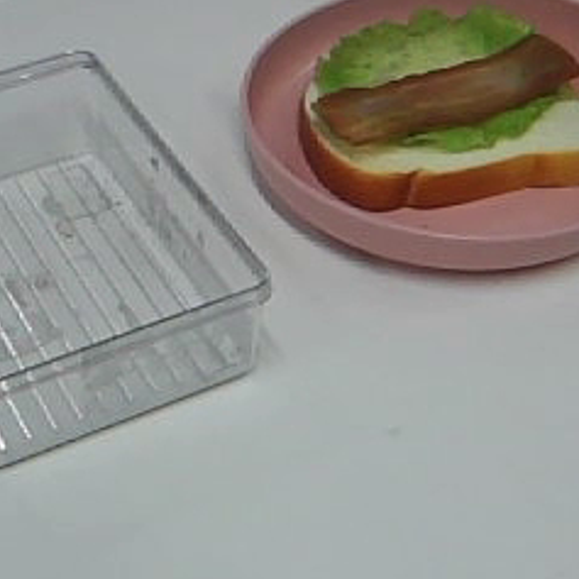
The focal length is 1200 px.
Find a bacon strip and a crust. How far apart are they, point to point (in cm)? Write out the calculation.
Bacon strip: pixel (462, 94), depth ≈ 56.8 cm
Crust: pixel (375, 191), depth ≈ 55.3 cm
Offset across the image ≈ 6.5 cm
Depth offset = 56.8 - 55.3 = 1.5 cm
Straight-line distance = √(offset across the image² + depth offset²) = √(6.5² + 1.5²) = 6.7 cm
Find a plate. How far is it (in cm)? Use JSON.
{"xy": [528, 228], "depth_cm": 54.8}
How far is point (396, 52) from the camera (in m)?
0.60
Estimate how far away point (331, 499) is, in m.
0.46
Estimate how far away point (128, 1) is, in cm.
69.5
